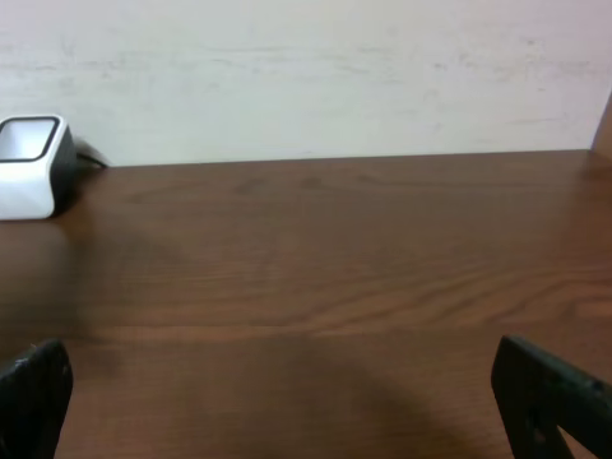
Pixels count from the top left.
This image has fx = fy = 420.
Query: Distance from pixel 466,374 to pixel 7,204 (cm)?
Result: Roughly 47.4 centimeters.
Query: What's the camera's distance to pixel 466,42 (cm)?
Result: Depth: 54.3 centimeters.
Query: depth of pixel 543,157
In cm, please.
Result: Approximately 61.5 centimeters.
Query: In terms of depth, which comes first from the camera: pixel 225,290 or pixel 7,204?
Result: That would be pixel 225,290.
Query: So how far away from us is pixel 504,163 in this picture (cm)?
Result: Estimated at 59.6 centimeters.
